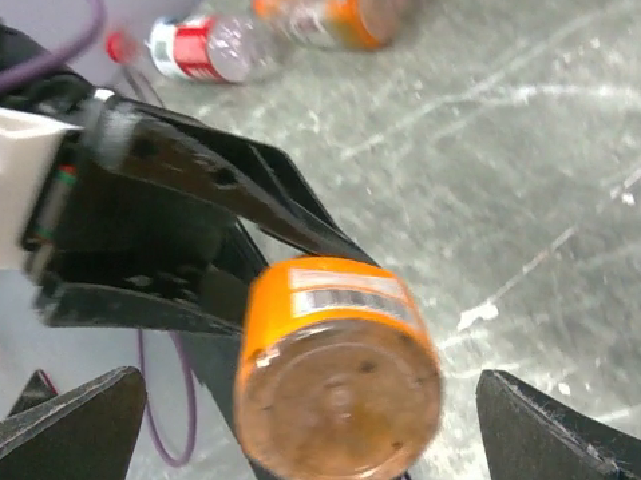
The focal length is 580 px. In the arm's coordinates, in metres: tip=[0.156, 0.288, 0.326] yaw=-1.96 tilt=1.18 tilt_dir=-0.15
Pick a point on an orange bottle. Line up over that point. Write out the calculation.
Orange bottle: pixel (336, 416)
Going straight down, the gripper lands at: (360, 388)
Error right in the image ~ -0.010 m
Error up in the image ~ -0.008 m
Image right, in the arm's axes = (cos(yaw), sin(yaw)) = (cos(-1.96), sin(-1.96)) = (-0.379, -0.925)
Image up, in the arm's axes = (-sin(yaw), cos(yaw)) = (0.925, -0.379)
Move = error right * image right + error up * image up = -0.010 * (-0.379, -0.925) + (-0.008) * (0.925, -0.379) = (-0.004, 0.012) m
New position = tip + move = (0.156, 0.288) + (-0.004, 0.012) = (0.152, 0.300) m
Distance to move = sqrt((-0.004)**2 + 0.012**2) = 0.013 m
Lined up before moving (within 0.02 m)? 0.013 < 0.02, so yes
